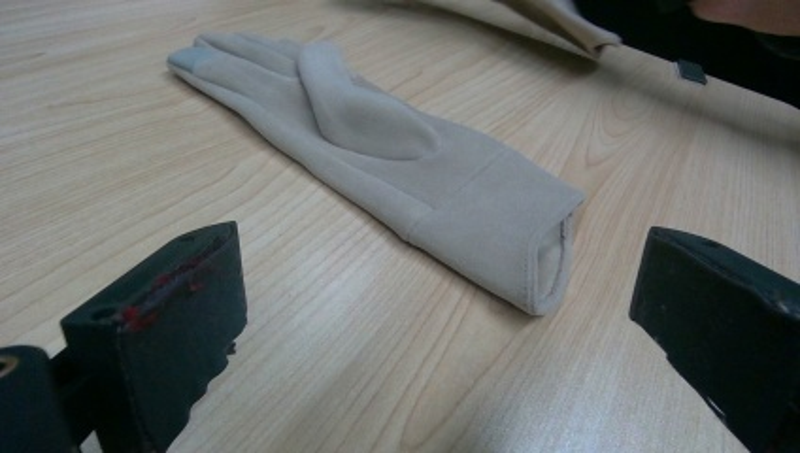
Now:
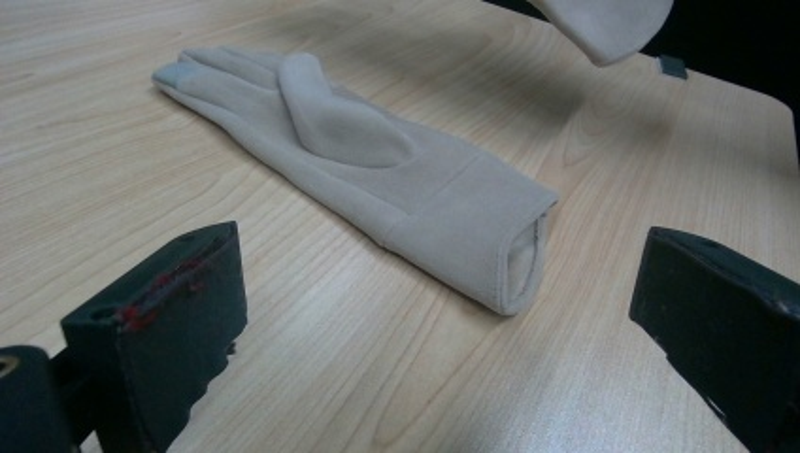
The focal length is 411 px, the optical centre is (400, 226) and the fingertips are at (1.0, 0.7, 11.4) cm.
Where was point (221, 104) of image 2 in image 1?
[238, 90]
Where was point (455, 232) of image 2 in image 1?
[482, 229]
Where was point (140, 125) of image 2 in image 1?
[154, 109]
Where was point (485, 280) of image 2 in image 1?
[515, 278]
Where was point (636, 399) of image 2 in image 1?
[671, 407]
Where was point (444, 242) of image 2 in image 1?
[471, 238]
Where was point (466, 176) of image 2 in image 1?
[492, 172]
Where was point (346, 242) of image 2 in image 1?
[368, 235]
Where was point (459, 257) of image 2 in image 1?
[486, 254]
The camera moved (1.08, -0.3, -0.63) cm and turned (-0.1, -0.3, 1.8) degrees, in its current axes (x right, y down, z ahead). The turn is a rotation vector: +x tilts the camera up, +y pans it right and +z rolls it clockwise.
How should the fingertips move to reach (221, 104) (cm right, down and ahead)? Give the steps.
In image 1: (238, 90)
Lens distortion: small
With the camera's turn undone = (238, 90) rotated by (0.1, 0.3, -1.8) degrees = (236, 95)
Disparity in x = 236 - 221 = 15 px
Pixels from centre = 236 - 400 = -164 px
Depth = (focal length * move right - pixels from centre * move ahead) / disparity = (411 * 1.08 - (-164) * (-0.63)) / 15 = (443.88 - 103.32) / 15 = 340.56 / 15 = 22.7 cm
Right of the camera = (x - centre x) * depth / focal length = (221 - 400) * 22.7 / 411 = -9.9 cm
Down from the camera = (y - centre y) * depth / focal length = (104 - 226) * 22.7 / 411 = -6.7 cm
From the fingertips = (right, down, depth) - fingertips = (-9.9, -6.7, 22.7) - (1.0, 0.7, 11.4) = (-10.9, -7.4, 11.3) cm
Between the fingers? no
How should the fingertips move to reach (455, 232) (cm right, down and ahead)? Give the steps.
In image 1: (482, 229)
Lens distortion: small
With the camera's turn undone = (482, 229) rotated by (0.1, 0.3, -1.8) degrees = (484, 226)
Disparity in x = 484 - 455 = 29 px
Pixels from centre = 484 - 400 = 84 px
Depth = (focal length * move right - pixels from centre * move ahead) / disparity = (411 * 1.08 - 84 * (-0.63)) / 29 = (443.88 - (-52.92)) / 29 = 496.8 / 29 = 17.1 cm
Right of the camera = (x - centre x) * depth / focal length = (455 - 400) * 17.1 / 411 = 2.3 cm
Down from the camera = (y - centre y) * depth / focal length = (232 - 226) * 17.1 / 411 = 0.2 cm
From the fingertips = (right, down, depth) - fingertips = (2.3, 0.2, 17.1) - (1.0, 0.7, 11.4) = (1.3, -0.5, 5.7) cm
Between the fingers? no
